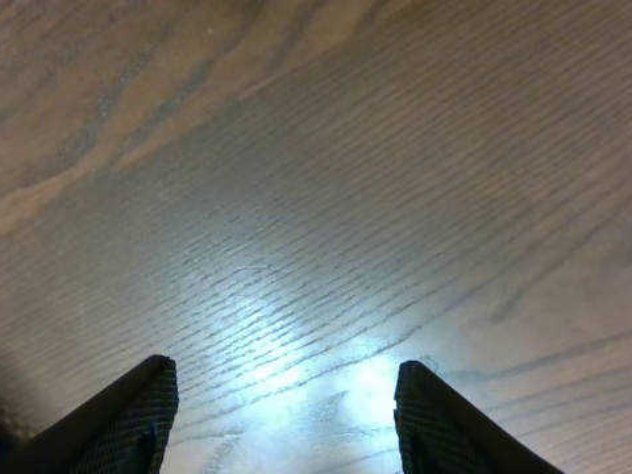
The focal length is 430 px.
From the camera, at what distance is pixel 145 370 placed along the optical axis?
83 mm

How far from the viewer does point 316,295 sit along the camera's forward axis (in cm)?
24.6

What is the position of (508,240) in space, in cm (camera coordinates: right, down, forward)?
(10.5, 0.2, 24.2)

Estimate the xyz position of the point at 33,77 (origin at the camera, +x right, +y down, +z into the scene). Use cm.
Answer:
(-14.1, -8.0, 20.1)

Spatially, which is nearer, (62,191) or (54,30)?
(54,30)

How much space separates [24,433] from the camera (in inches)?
10.45

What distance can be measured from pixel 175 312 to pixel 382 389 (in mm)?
135

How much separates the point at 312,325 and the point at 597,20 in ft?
0.686

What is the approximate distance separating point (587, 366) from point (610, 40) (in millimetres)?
184

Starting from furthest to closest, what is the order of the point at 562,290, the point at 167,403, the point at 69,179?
the point at 562,290
the point at 69,179
the point at 167,403

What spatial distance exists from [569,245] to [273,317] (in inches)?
6.68

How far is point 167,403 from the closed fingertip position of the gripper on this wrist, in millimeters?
26

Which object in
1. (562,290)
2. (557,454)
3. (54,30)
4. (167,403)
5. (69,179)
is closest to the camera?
(167,403)

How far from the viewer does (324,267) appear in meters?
0.241

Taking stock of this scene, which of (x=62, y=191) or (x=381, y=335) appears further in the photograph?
(x=381, y=335)

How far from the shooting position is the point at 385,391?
269mm

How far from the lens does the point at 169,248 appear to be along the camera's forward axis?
232 mm

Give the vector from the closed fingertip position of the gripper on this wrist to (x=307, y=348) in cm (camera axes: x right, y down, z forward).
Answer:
(0.2, 3.2, 16.2)

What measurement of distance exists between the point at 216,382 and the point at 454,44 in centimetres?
22.9

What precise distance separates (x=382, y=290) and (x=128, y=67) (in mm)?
178

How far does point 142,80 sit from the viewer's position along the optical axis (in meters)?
0.205

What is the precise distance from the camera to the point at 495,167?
22.9cm

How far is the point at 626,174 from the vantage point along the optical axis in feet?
0.768

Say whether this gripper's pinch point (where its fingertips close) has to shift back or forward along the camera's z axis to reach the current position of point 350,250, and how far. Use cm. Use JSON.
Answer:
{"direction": "forward", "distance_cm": 14.4}

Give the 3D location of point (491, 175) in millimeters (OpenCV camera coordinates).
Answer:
(91, -32, 230)

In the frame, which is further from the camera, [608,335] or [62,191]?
[608,335]

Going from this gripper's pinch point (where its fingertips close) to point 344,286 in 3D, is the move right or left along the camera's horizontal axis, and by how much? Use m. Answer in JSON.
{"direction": "right", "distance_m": 0.023}
